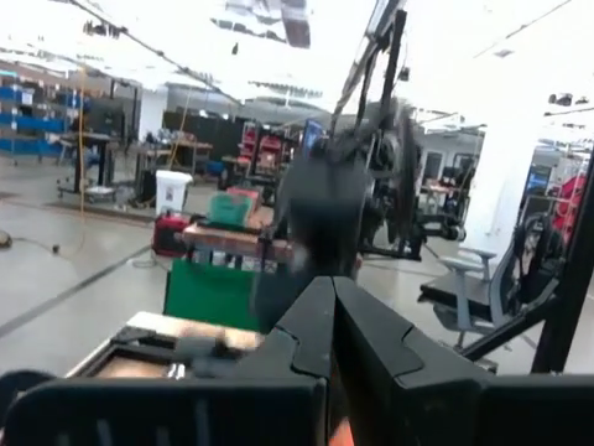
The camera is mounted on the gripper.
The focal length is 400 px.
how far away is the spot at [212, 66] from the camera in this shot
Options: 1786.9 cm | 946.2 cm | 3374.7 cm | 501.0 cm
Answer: 501.0 cm
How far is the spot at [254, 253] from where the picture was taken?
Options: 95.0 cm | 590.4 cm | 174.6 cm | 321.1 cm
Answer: 174.6 cm
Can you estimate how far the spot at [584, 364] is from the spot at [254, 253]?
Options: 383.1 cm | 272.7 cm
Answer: 272.7 cm
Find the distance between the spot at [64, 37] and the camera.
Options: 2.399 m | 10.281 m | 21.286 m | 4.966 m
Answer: 4.966 m
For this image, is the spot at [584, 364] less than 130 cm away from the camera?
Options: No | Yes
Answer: No
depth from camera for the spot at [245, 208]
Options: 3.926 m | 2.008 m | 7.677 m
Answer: 2.008 m
